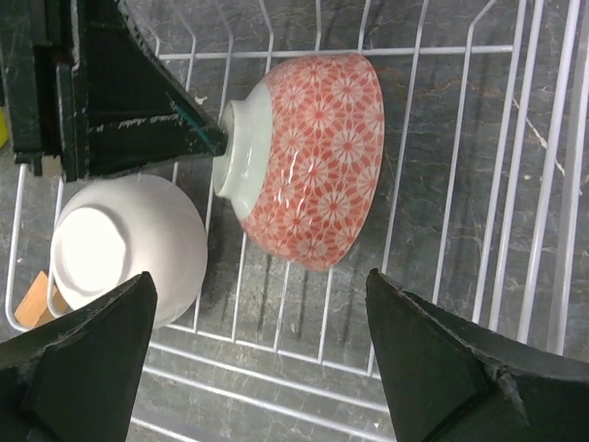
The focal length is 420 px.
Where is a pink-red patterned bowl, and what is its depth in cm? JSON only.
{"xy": [295, 174], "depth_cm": 18.0}
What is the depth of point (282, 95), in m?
0.187
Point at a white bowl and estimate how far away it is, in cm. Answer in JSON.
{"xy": [130, 232], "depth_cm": 24.8}
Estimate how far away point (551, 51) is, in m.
0.237
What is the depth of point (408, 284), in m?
0.262
